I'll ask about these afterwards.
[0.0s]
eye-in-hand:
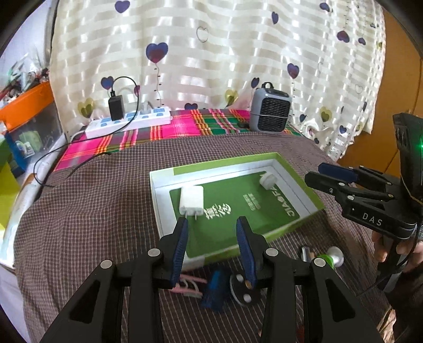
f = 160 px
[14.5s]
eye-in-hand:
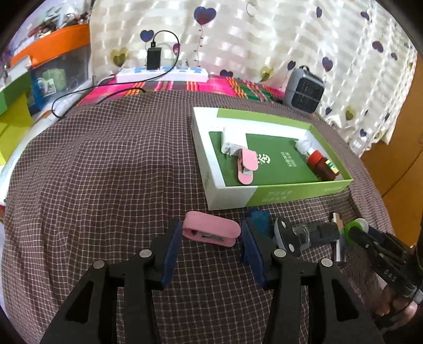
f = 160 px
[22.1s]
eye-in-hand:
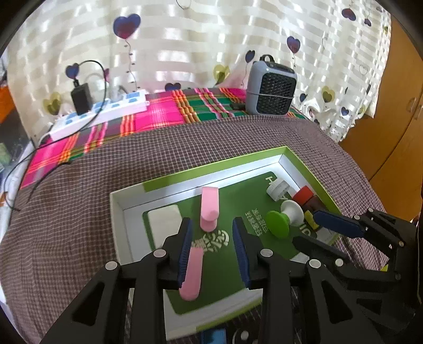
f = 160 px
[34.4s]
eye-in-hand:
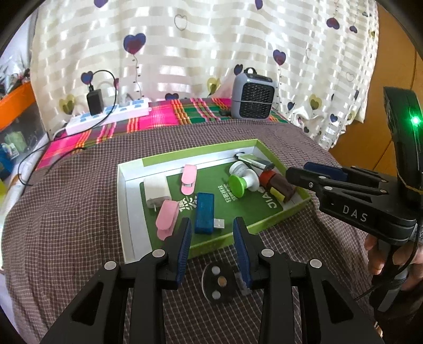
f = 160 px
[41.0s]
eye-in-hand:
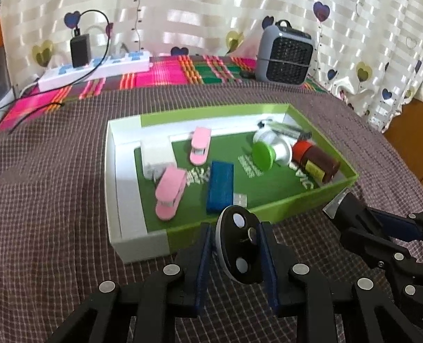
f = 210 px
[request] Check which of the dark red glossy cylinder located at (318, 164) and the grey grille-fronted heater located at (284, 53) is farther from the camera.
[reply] grey grille-fronted heater
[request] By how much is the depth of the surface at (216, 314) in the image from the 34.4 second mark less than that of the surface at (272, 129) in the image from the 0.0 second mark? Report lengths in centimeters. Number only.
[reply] 29.2
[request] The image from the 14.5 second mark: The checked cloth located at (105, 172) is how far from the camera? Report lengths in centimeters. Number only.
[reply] 16.2
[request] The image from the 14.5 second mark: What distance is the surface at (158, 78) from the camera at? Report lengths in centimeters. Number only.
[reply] 35.5
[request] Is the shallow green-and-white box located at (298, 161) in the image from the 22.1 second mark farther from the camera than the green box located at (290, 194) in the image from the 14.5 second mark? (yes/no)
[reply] Yes.
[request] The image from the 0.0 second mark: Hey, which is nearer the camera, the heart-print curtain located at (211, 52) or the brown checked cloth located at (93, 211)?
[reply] brown checked cloth
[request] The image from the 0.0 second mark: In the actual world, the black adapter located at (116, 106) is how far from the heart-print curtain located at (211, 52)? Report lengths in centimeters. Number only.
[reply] 31.5
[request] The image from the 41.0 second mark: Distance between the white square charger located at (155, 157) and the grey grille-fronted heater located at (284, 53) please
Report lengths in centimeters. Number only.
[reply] 32.2
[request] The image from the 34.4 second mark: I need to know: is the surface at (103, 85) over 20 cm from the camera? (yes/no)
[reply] Yes.
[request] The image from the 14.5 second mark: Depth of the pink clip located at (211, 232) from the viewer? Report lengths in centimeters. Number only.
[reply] 12.4
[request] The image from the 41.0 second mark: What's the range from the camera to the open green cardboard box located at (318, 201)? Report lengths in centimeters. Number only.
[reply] 18.9
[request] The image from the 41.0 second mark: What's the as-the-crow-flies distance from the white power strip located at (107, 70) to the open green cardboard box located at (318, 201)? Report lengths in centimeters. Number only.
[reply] 42.9
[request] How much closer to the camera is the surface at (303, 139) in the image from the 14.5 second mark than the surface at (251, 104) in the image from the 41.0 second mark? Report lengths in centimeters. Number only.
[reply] 9.9
